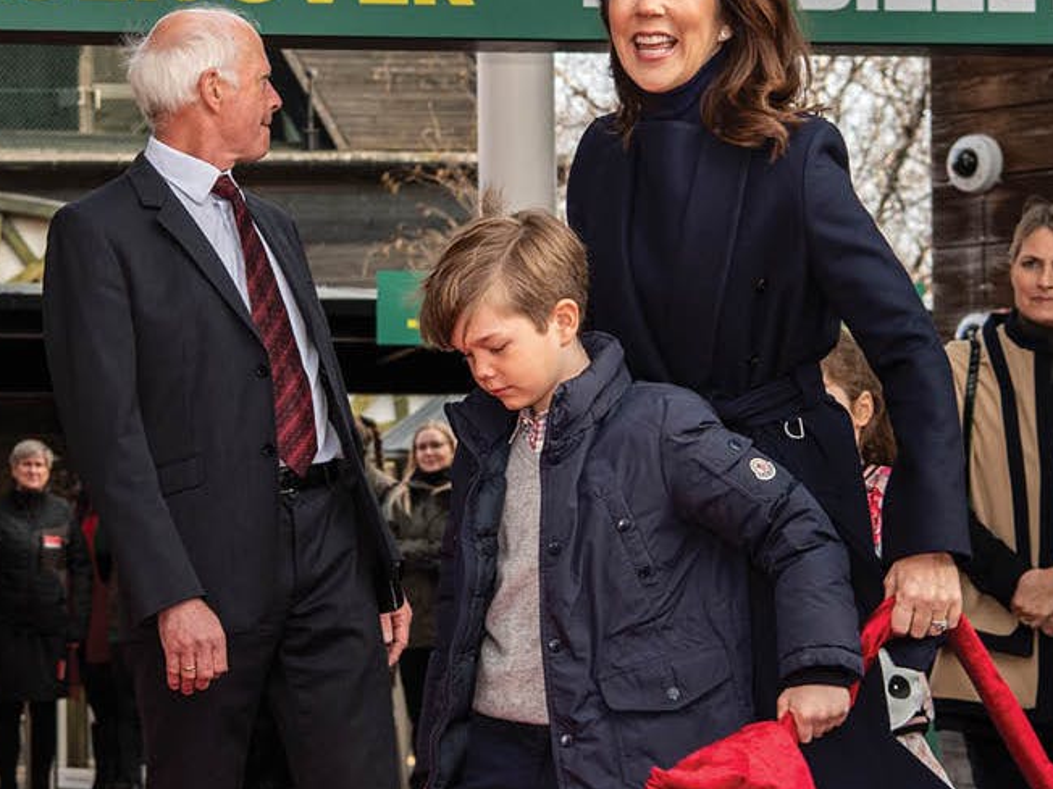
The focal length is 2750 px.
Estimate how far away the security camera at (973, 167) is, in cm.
1043.8
